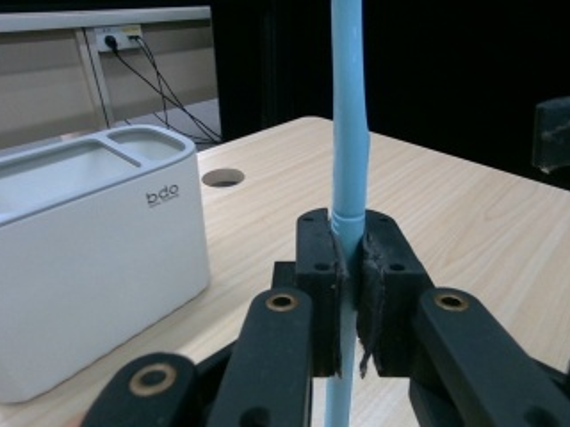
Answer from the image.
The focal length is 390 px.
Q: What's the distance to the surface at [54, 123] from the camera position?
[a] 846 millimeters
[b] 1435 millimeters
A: b
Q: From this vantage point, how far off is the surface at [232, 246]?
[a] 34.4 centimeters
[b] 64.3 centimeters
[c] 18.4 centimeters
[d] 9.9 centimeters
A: a
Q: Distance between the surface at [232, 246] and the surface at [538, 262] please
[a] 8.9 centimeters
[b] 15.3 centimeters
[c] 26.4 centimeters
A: c
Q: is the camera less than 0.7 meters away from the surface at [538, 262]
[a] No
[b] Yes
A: b
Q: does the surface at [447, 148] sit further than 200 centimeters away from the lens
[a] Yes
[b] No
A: b
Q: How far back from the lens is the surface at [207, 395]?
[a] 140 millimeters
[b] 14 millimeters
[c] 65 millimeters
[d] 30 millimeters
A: c
